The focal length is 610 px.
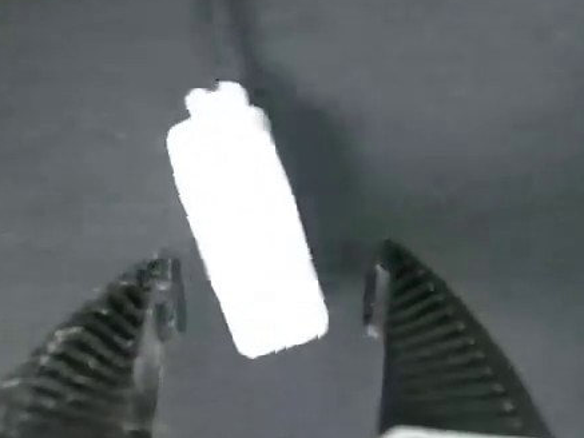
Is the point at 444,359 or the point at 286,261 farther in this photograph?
the point at 286,261

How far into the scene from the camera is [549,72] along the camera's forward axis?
0.421 ft

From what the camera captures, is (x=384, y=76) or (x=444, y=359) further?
(x=384, y=76)

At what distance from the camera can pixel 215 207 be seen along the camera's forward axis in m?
0.12

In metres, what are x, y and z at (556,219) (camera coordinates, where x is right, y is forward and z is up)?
(0.062, 0.149, 0.000)

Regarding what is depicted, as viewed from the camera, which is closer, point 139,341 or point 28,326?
point 139,341

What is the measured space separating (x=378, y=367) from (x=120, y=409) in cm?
10.5

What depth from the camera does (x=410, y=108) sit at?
13.4cm

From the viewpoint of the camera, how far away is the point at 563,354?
17.4 centimetres

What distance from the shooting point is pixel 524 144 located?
0.14 meters

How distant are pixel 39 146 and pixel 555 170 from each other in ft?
0.39

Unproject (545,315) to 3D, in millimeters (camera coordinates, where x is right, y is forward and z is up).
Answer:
(66, 166, -25)

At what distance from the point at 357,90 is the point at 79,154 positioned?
6.7cm

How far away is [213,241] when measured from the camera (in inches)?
4.93

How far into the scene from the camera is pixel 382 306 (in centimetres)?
11.6

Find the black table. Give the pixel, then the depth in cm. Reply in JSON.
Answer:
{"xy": [495, 35], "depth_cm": 12.4}

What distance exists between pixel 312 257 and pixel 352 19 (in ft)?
0.20

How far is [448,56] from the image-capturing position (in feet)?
0.42
